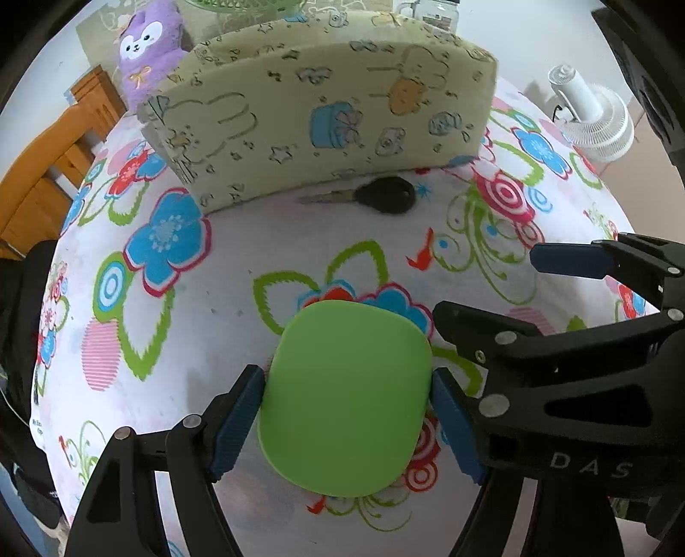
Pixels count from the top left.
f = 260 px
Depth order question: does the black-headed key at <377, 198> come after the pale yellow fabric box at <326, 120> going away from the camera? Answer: yes
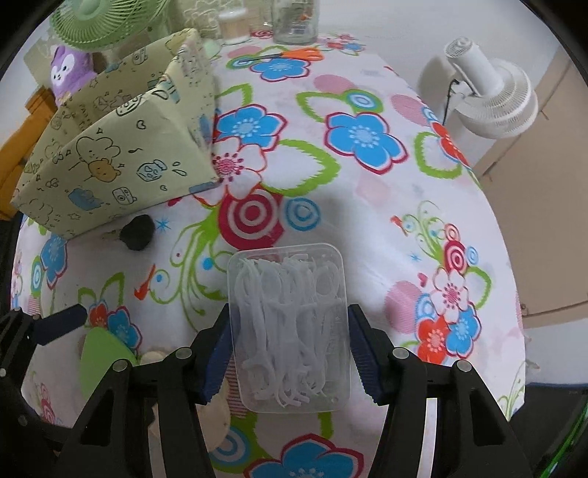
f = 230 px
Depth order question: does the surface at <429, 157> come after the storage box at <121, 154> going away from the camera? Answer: yes
